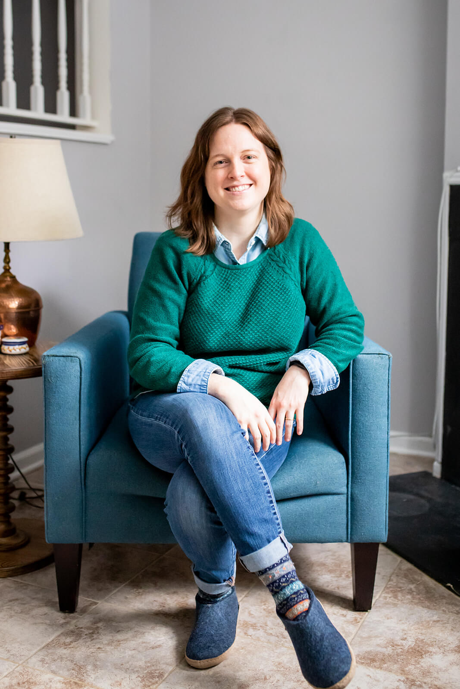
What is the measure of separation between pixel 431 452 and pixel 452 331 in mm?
555

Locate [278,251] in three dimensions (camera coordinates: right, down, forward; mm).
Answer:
(111, -215, 1515)

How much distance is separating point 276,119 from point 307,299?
1265 mm

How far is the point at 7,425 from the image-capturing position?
1744 mm

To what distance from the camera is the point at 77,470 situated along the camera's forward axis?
143cm

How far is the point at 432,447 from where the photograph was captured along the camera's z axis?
2.54 metres

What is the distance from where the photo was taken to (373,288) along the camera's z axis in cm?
253

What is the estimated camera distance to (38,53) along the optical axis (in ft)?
7.25

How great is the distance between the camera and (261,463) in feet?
4.40

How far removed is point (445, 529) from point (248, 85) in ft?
5.82

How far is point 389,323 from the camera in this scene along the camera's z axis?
2.53 m

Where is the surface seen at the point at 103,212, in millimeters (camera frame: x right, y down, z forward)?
(-489, -513, 2541)

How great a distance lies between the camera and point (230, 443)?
3.99 feet

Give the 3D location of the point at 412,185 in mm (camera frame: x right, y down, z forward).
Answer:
(669, -585, 2408)

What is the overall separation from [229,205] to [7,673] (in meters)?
1.08

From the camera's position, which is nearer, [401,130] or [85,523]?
[85,523]

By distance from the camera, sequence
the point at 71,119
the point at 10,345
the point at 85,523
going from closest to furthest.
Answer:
the point at 85,523 < the point at 10,345 < the point at 71,119

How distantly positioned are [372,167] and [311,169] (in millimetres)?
231

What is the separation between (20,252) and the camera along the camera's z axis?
7.14ft

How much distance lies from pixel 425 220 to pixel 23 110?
145 cm

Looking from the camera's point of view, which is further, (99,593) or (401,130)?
(401,130)

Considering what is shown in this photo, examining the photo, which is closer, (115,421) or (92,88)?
(115,421)

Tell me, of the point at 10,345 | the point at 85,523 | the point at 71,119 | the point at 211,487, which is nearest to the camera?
the point at 211,487
